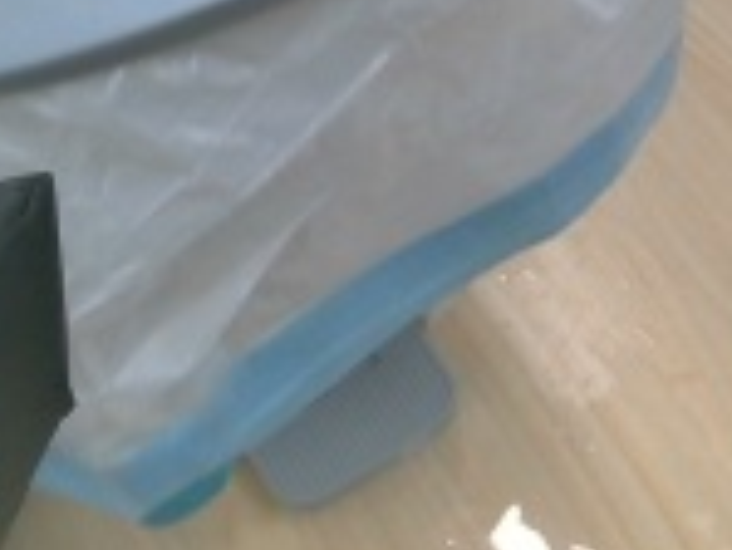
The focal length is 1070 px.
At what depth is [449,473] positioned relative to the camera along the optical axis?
1.185ft

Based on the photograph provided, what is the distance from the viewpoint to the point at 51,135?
0.149 meters

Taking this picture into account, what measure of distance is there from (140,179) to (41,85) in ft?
0.067

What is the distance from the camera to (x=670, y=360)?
37.7 centimetres

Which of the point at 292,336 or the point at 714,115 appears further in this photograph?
the point at 714,115

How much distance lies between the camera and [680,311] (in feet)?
1.262

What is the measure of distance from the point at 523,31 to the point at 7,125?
8.6cm

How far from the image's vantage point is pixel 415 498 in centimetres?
35.8

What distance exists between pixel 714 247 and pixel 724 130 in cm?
5.3

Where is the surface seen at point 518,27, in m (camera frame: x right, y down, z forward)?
(0.026, -0.042, 0.178)

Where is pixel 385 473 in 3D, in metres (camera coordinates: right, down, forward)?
(0.006, 0.065, 0.362)

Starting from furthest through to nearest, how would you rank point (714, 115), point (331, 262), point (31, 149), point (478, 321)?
1. point (714, 115)
2. point (478, 321)
3. point (331, 262)
4. point (31, 149)

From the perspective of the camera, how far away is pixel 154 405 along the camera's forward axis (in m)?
0.190

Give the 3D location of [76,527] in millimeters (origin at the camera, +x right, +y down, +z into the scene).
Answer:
(-96, 83, 357)

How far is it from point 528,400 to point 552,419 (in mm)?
10

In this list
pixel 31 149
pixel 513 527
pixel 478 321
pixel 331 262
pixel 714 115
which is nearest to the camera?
pixel 31 149

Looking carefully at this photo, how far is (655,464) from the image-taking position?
36.1 cm

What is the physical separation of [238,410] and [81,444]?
0.030 meters

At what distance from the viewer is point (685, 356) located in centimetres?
37.7

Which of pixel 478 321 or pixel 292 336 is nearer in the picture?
pixel 292 336

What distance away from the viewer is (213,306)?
18.2 cm

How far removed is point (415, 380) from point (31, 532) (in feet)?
0.446
